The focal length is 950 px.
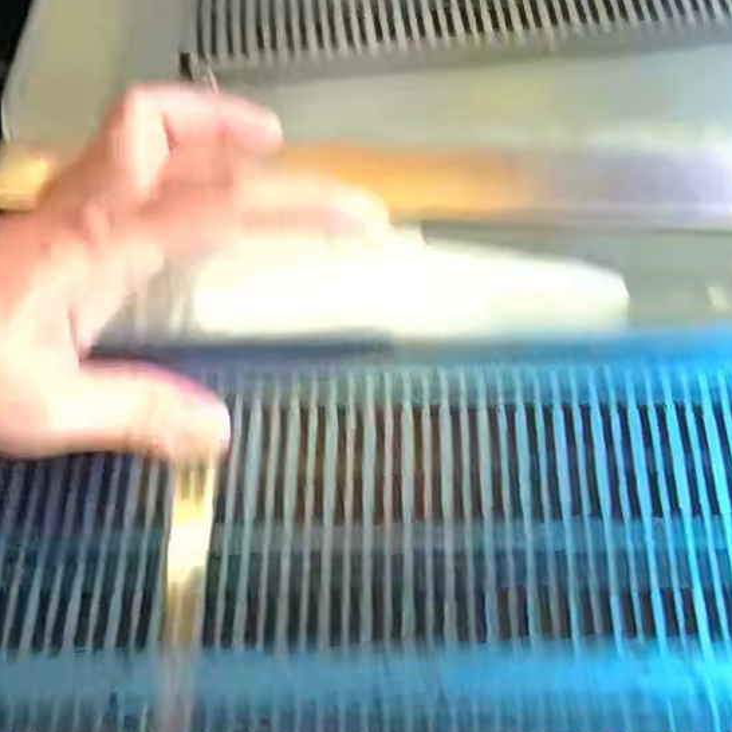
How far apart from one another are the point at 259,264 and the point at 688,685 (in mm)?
180

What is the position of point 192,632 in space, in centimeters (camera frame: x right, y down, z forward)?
(-4.6, 7.0, 26.9)

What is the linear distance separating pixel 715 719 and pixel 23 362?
202 millimetres

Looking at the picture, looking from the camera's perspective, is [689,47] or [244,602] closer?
[244,602]

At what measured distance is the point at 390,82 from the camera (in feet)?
1.13

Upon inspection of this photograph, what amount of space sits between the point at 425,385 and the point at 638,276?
86mm

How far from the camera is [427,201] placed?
1.061ft

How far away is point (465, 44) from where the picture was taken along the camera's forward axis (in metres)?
0.35

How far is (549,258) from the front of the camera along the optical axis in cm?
32.2

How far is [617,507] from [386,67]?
18.2 cm

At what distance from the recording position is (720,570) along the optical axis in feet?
0.88

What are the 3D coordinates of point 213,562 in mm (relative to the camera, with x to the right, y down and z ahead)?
(-42, 53, 274)

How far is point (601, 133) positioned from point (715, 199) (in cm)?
4.7

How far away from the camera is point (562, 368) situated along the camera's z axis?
293 millimetres

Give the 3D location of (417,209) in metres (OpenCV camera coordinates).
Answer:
(0.018, -0.055, 0.323)

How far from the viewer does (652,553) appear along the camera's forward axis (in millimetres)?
272

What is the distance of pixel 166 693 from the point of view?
0.26 m

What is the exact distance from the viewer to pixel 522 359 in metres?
0.30

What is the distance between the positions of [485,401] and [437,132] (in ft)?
0.34

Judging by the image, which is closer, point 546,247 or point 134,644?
point 134,644
